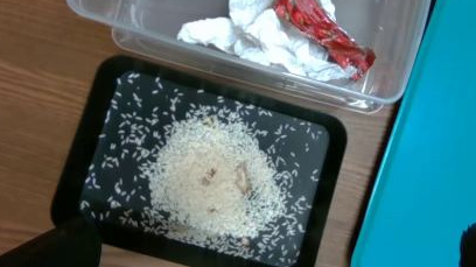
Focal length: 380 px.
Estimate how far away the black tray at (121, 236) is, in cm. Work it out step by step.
Physical size: about 28.7 cm
Opposite edges: (75, 137), (327, 211)
Size in pixels = sqrt((327 - 75)^2 + (211 - 137)^2) = 263 px
Depth = focal length * physical size / size in pixels = 380 * 28.7 / 263 = 41.5 cm
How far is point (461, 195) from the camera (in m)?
0.448
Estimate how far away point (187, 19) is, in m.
0.436
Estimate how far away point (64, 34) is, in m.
0.426
